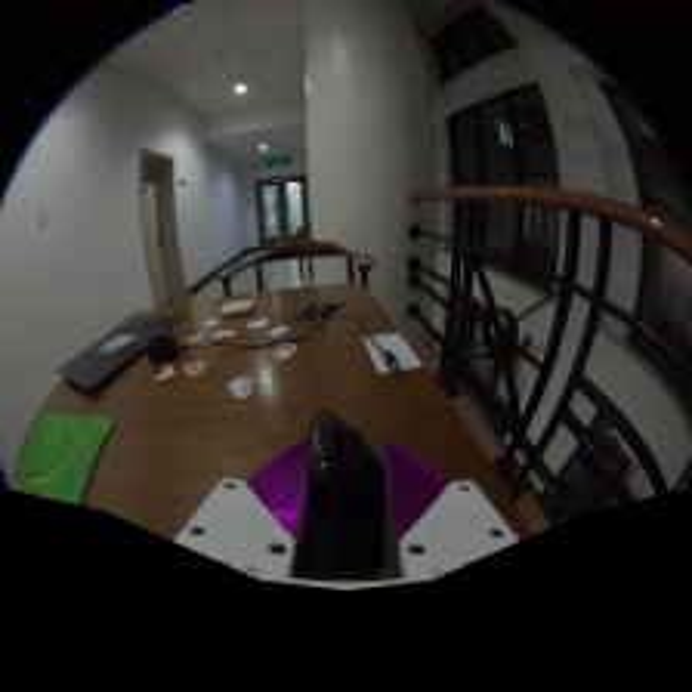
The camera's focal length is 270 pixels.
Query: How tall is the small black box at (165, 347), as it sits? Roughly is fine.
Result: Its top is 32 mm up.
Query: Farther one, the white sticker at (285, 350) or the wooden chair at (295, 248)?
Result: The wooden chair is the more distant one.
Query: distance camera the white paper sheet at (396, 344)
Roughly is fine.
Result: 392 mm.
